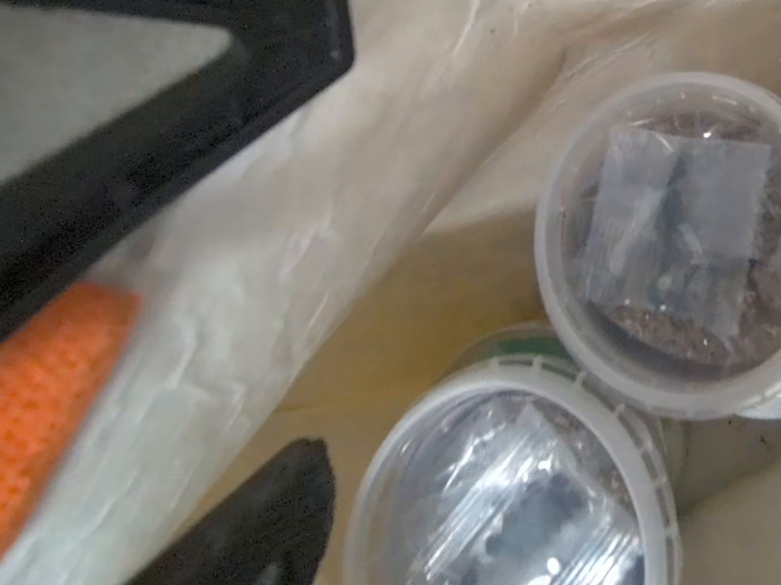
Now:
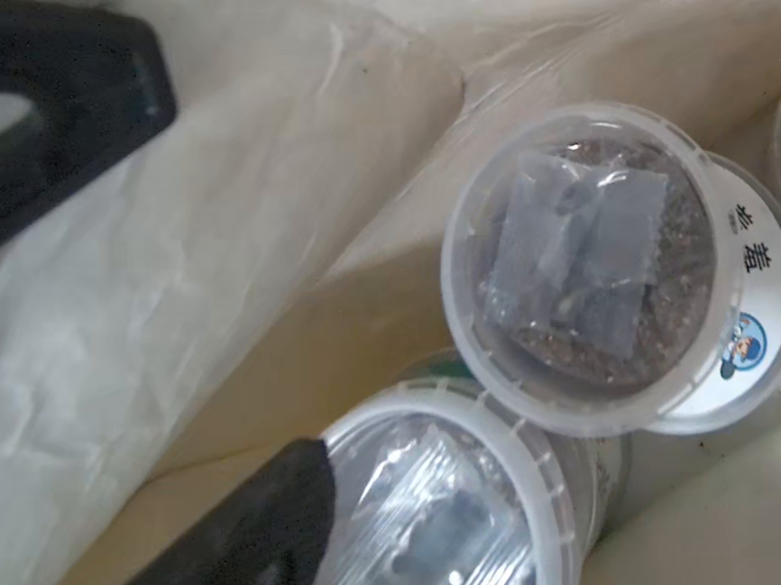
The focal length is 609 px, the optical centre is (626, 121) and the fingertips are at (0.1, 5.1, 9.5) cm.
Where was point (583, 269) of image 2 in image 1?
[680, 245]
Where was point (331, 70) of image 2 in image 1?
[466, 28]
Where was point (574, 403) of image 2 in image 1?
[676, 384]
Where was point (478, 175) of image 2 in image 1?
[571, 147]
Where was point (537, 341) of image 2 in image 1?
[633, 319]
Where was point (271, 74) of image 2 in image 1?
[420, 27]
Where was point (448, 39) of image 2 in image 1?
[560, 5]
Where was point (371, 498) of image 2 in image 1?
[462, 475]
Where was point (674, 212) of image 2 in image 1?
[776, 184]
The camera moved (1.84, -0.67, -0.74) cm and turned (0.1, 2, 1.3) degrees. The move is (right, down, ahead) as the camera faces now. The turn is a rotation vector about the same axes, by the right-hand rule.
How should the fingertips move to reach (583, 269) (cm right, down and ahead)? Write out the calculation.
Match in image 1: (680, 245)
Lens distortion: small
Corrected for the turn = (680, 245) rotated by (-0.1, -2, -1.3) degrees = (661, 245)
Disparity in x = 661 - 583 = 78 px
Pixels from centre = 661 - 626 = 35 px
Depth = (focal length × move right - pixels from centre × move ahead) / disparity = (609 × 1.84 - 35 × (-0.74)) / 78 = (1120.56 - (-25.9)) / 78 = 1146.46 / 78 = 14.7 cm
Right of the camera ≈ -1.0 cm
Down from the camera ≈ 3.3 cm
From the fingertips = (right, down, depth) - fingertips = (-1.0, 3.3, 14.7) - (0.1, 5.1, 9.5) = (-1.1, -1.8, 5.2) cm
Between the fingers? no
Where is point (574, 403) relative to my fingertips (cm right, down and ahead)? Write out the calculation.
Match in image 1: (676, 384)
Lens distortion: small
Corrected for the turn = (676, 384) rotated by (-0.1, -2, -1.3) degrees = (661, 384)
Disparity in x = 661 - 574 = 87 px
Pixels from centre = 661 - 626 = 35 px
Depth = (focal length × move right - pixels from centre × move ahead) / disparity = (609 × 1.84 - 35 × (-0.74)) / 87 = (1120.56 - (-25.9)) / 87 = 1146.46 / 87 = 13.2 cm
Right of the camera ≈ -1.1 cm
Down from the camera ≈ 5.7 cm
From the fingertips = (right, down, depth) - fingertips = (-1.1, 5.7, 13.2) - (0.1, 5.1, 9.5) = (-1.2, 0.6, 3.7) cm
Between the fingers? no
